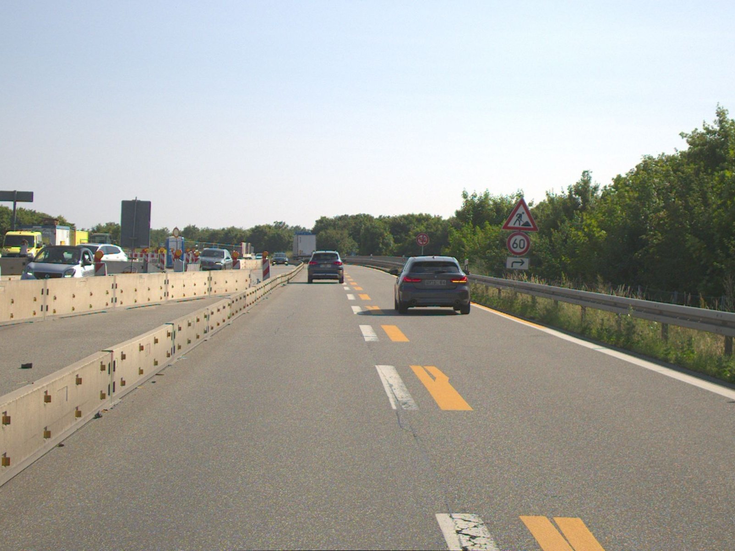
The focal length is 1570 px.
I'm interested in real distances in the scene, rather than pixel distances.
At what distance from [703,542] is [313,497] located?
2434mm

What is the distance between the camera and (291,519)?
8.82 metres

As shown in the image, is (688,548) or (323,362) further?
(323,362)

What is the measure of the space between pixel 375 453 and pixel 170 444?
1591mm

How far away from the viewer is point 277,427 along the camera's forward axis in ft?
43.3

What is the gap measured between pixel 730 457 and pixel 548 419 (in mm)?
2616

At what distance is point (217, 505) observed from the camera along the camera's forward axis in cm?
916

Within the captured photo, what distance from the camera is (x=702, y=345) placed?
21.9 meters

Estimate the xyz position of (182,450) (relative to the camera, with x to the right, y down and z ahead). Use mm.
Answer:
(-1369, 1282, 11622)

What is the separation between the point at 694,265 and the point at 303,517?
32051 millimetres

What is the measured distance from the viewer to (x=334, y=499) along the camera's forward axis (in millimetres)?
9546

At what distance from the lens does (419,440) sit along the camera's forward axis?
12526 mm

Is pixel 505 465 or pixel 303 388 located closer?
pixel 505 465

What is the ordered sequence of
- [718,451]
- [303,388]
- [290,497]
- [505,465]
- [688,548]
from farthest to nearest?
[303,388] → [718,451] → [505,465] → [290,497] → [688,548]

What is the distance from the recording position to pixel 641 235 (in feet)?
156

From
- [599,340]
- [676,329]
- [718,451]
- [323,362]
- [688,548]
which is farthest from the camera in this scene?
[599,340]

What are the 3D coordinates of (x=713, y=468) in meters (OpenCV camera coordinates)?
(2.44, 1.35, 11.12)

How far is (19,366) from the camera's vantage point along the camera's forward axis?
19736 millimetres

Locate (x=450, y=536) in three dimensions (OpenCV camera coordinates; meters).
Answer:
(0.44, 1.36, 8.30)

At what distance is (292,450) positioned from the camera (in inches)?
464

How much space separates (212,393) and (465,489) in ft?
21.7

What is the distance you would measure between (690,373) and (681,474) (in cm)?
921

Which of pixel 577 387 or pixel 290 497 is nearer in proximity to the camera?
pixel 290 497
